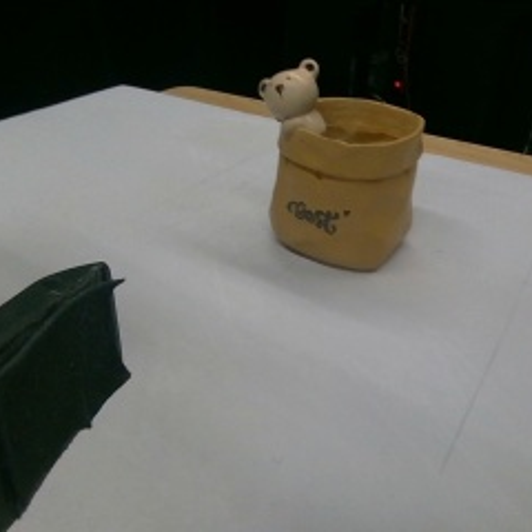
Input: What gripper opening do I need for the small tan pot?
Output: Around 0.073 m
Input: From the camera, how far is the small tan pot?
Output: Around 0.246 m
